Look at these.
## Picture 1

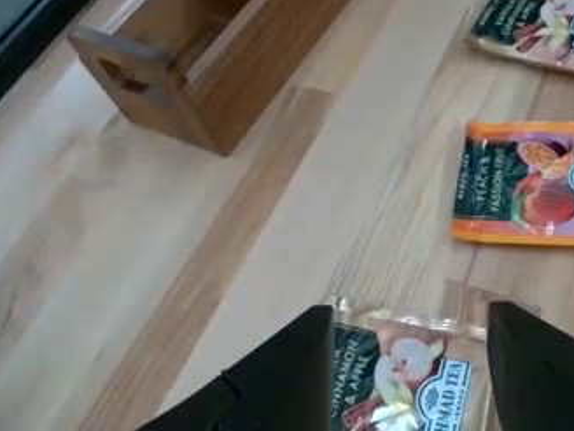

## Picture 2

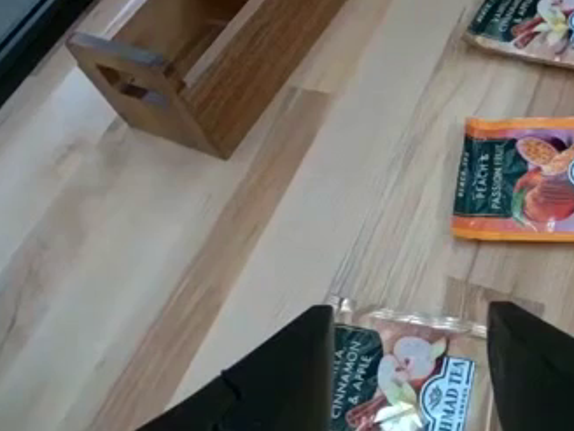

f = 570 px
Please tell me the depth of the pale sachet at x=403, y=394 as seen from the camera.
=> 0.204 m.
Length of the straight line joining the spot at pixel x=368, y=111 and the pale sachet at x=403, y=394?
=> 0.149 m.
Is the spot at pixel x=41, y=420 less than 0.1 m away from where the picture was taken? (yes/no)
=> No.
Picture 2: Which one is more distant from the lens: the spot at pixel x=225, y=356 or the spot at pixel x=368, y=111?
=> The spot at pixel x=368, y=111.
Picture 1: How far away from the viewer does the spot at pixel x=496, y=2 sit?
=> 0.300 m.
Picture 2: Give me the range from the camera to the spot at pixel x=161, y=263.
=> 0.282 m.
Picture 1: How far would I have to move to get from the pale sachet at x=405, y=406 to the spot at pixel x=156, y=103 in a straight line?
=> 0.193 m.
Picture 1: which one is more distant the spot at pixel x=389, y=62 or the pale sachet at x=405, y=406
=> The spot at pixel x=389, y=62.
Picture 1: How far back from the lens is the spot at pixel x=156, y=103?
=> 0.300 m.
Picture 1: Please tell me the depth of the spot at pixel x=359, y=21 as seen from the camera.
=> 0.333 m.
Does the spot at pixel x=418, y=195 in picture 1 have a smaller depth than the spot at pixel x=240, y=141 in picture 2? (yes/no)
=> Yes.
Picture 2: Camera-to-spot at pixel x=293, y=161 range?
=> 0.290 m.
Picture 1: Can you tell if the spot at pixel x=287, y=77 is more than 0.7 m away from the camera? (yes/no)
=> No.
